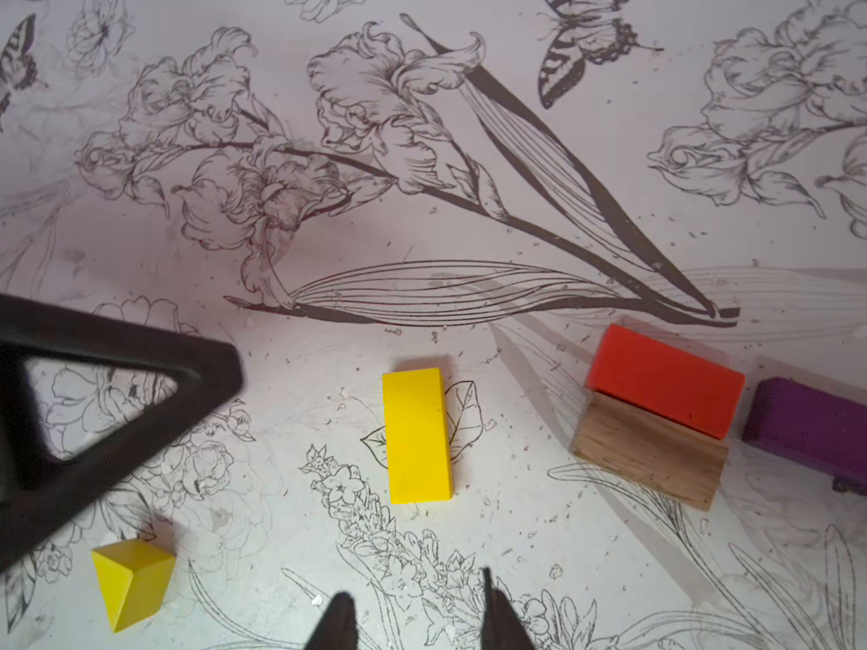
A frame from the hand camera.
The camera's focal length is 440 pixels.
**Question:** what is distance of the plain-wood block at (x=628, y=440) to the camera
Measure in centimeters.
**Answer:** roughly 19.8 centimeters

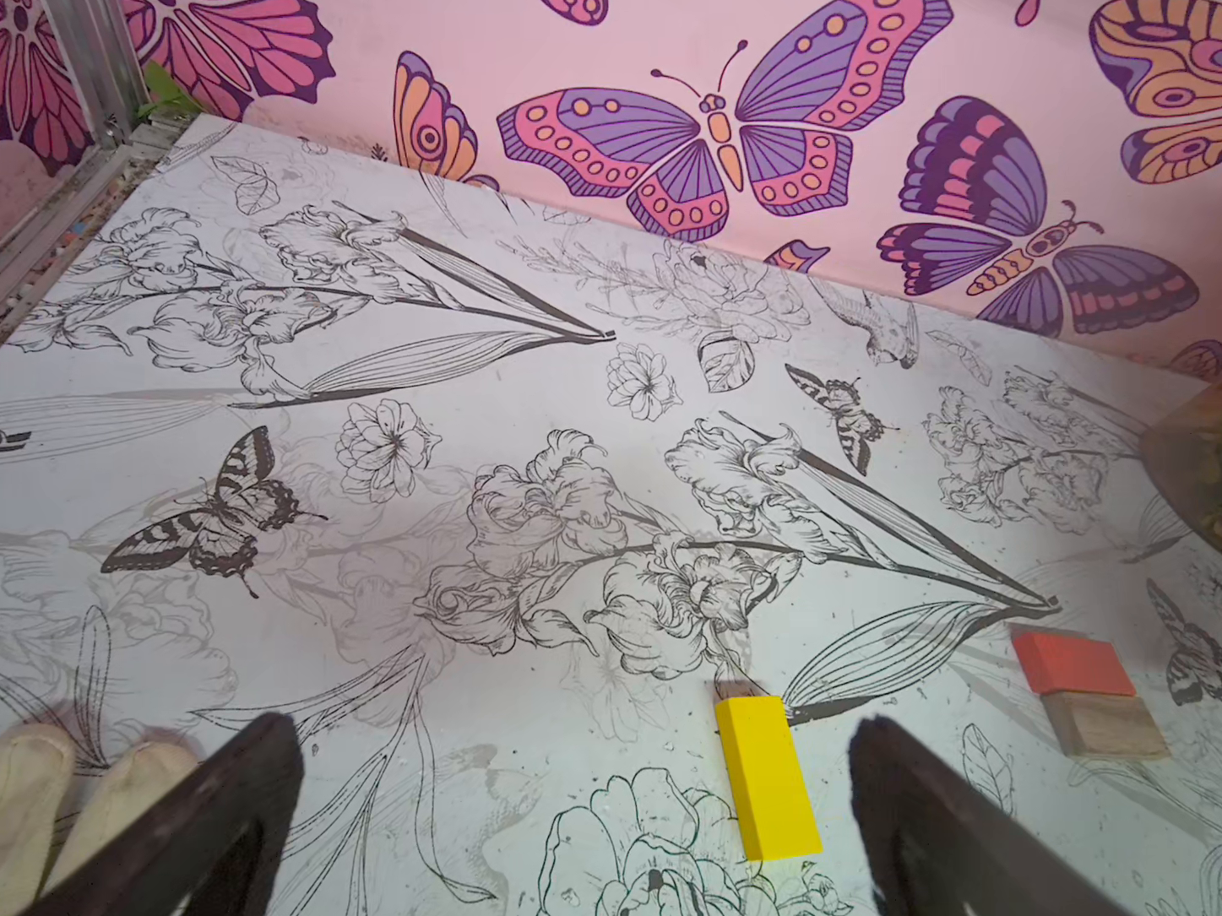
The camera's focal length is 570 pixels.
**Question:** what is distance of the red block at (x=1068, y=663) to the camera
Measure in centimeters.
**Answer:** roughly 33.6 centimeters

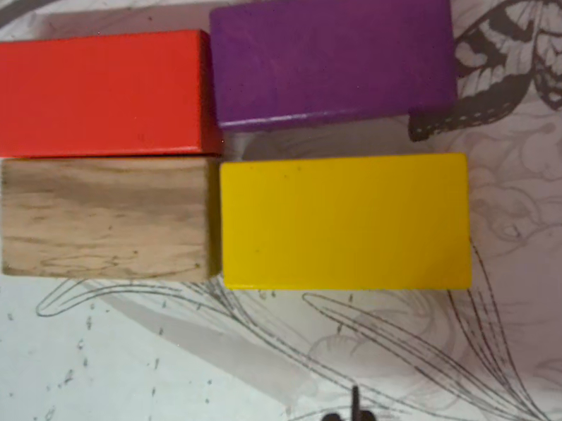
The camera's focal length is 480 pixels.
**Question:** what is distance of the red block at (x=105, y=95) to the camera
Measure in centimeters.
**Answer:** roughly 12.4 centimeters

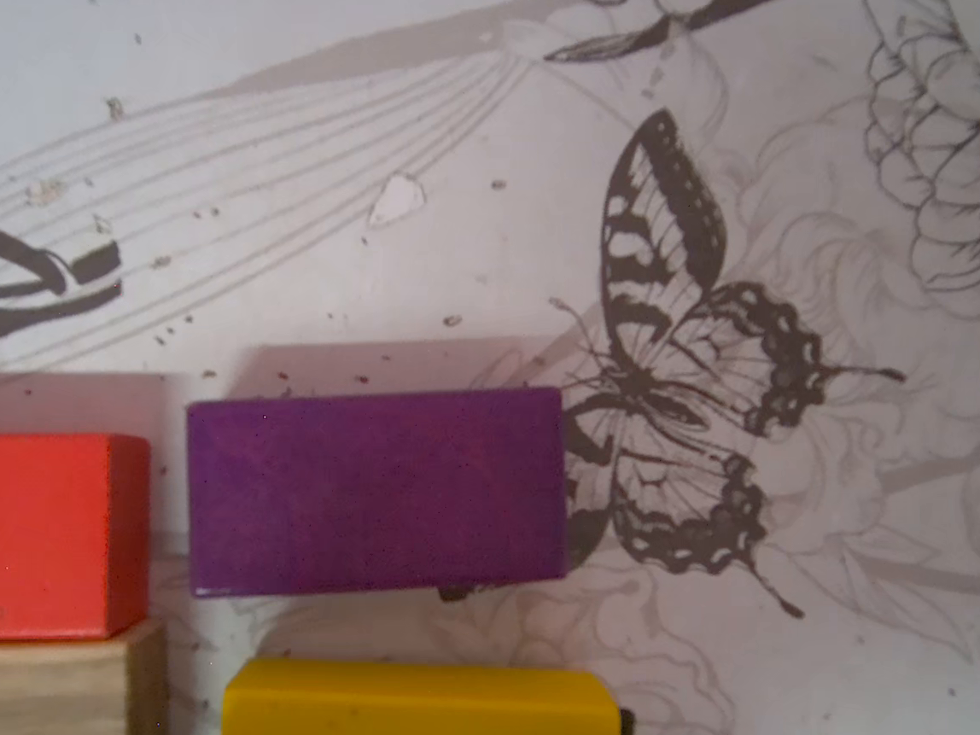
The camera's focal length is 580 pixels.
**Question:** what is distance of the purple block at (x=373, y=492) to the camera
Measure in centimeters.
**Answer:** roughly 9.0 centimeters

